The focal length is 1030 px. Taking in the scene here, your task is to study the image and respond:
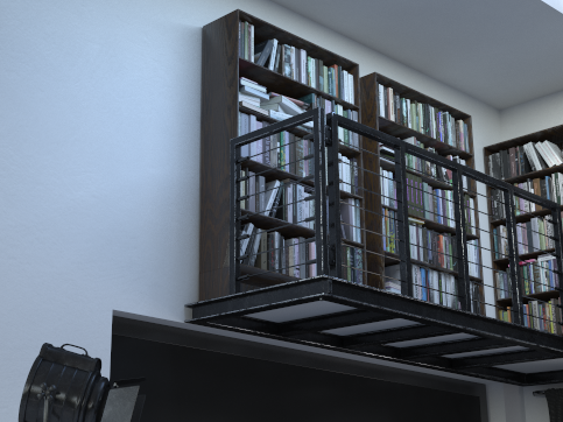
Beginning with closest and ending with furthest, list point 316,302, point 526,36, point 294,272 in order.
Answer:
point 316,302, point 294,272, point 526,36

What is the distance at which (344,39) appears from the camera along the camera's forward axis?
6848mm

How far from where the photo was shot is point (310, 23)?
662 cm

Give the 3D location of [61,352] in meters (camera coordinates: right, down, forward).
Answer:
(-0.84, 0.54, 3.91)

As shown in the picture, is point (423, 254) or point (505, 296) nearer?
point (423, 254)

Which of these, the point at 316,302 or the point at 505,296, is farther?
the point at 505,296

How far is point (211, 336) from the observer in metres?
5.57

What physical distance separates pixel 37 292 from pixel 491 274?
3.85 m

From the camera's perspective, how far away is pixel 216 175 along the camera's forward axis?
5502mm

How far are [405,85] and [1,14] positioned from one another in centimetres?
283

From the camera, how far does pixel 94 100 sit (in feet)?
16.9

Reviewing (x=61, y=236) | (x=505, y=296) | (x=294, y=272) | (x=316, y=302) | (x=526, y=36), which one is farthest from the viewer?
(x=505, y=296)

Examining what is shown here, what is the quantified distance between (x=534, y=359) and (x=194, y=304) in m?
2.32

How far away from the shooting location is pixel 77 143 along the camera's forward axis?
5.03 metres

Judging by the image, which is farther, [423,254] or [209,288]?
[423,254]

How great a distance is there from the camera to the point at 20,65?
4.87 m

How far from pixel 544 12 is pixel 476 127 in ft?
4.51

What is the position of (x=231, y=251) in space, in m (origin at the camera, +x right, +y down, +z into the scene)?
(-0.25, 0.20, 5.19)

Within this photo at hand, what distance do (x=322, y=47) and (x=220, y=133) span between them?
1.41m

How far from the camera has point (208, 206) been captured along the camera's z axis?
5494mm

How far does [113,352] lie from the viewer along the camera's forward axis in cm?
507

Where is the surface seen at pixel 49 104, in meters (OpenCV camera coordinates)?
(-1.13, -0.52, 4.95)

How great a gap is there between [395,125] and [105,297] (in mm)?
2438
